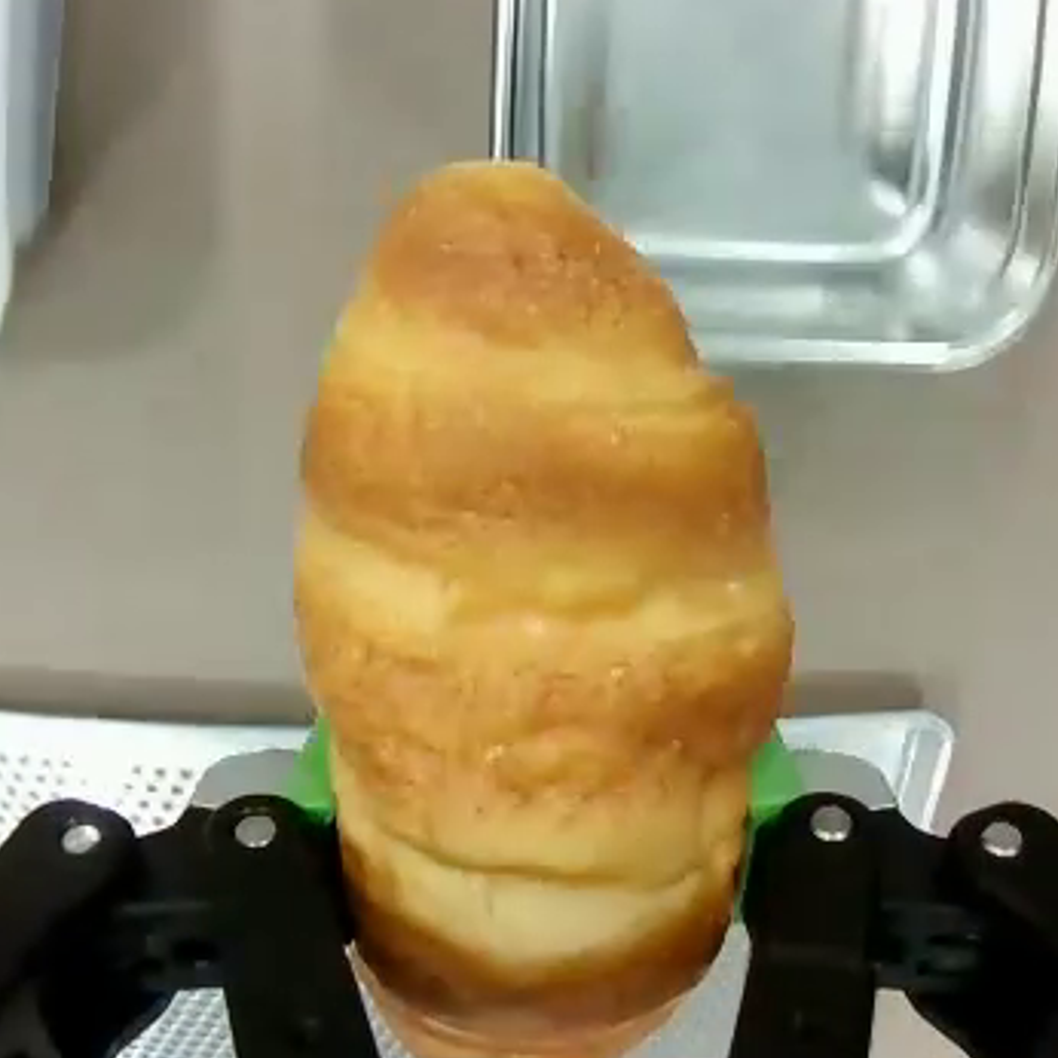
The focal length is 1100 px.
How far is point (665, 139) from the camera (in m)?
0.270
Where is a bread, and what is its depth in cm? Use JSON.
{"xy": [542, 594], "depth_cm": 9.1}
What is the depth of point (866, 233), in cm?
27.4
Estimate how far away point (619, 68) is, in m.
0.263
